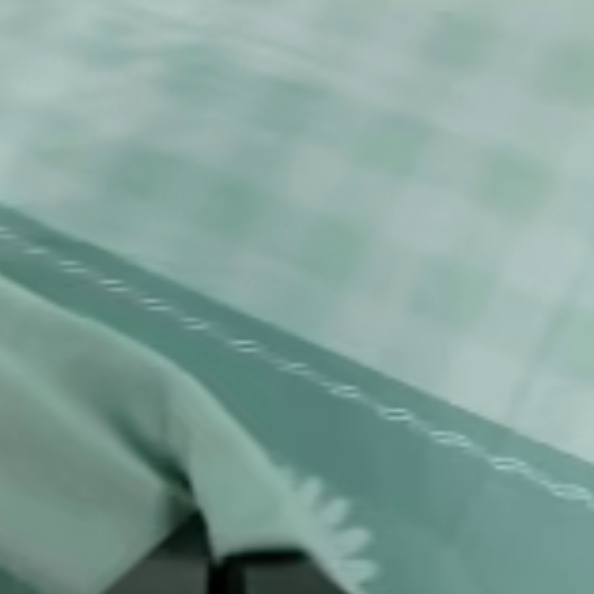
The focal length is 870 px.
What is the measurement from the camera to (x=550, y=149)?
0.523m

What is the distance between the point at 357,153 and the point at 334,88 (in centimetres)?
4.6

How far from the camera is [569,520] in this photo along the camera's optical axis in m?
0.466

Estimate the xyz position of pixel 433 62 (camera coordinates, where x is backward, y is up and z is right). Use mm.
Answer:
(-549, 142, 81)

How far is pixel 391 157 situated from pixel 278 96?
0.085m

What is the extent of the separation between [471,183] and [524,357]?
4.24 inches

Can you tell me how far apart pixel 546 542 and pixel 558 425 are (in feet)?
0.206

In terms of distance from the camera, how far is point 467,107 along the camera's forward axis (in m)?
0.539

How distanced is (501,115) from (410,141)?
5.3cm

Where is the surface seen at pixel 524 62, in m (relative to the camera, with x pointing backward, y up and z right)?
(-0.541, 0.138, 0.133)

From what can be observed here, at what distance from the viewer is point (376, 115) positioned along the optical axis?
1.796ft

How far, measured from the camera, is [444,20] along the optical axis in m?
0.557

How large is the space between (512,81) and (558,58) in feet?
0.092

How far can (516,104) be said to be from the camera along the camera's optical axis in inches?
21.04

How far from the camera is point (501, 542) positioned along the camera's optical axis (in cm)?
46.8

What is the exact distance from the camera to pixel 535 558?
0.463 m

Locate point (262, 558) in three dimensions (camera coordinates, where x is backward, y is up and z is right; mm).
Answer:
(-160, -49, -6)

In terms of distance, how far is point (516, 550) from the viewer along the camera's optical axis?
46.6 cm
